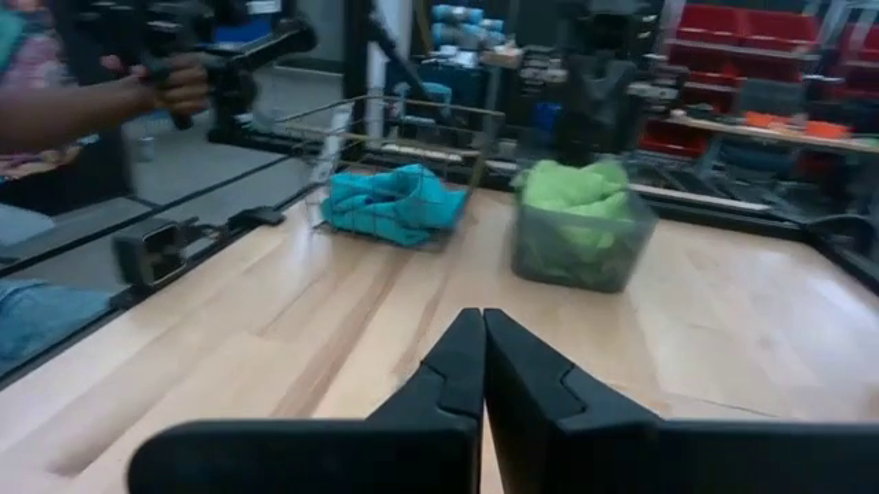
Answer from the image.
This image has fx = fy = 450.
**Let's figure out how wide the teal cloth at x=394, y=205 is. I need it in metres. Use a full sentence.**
The real width of the teal cloth at x=394, y=205 is roughly 0.083 m.

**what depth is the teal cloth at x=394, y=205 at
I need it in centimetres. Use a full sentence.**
In camera coordinates, the teal cloth at x=394, y=205 has a depth of 48.3 cm.

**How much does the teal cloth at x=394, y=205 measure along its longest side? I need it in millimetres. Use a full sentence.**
Based on the photo, the length of the teal cloth at x=394, y=205 is estimated at 150 mm.

